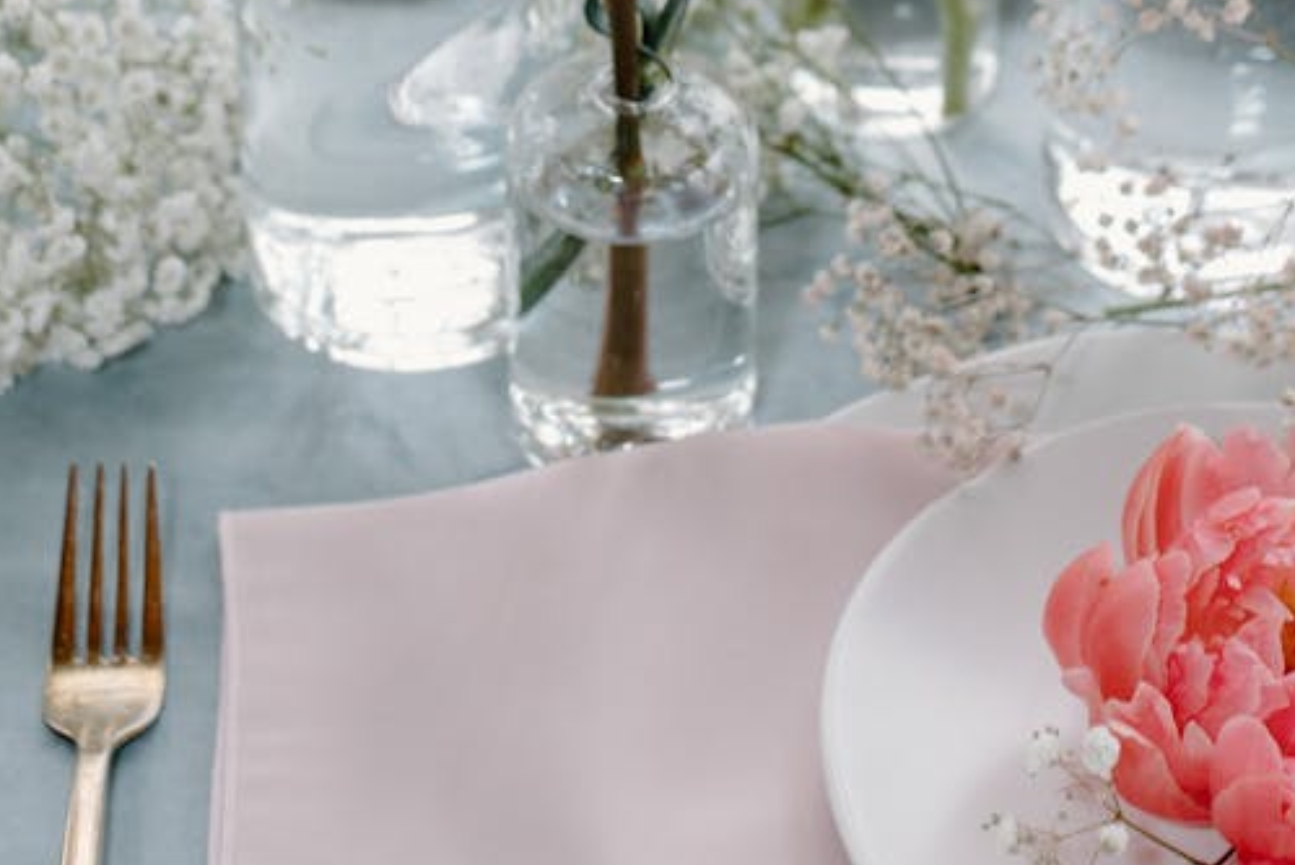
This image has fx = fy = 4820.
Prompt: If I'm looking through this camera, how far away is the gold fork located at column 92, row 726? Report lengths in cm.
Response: Around 92.6 cm.

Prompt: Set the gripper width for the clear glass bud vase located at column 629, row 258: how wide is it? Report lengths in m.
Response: Around 0.048 m.

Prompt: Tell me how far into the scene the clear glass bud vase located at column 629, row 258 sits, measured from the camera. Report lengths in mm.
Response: Around 968 mm.

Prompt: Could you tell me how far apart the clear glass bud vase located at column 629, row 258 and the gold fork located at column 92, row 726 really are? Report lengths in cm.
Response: Around 14.0 cm.

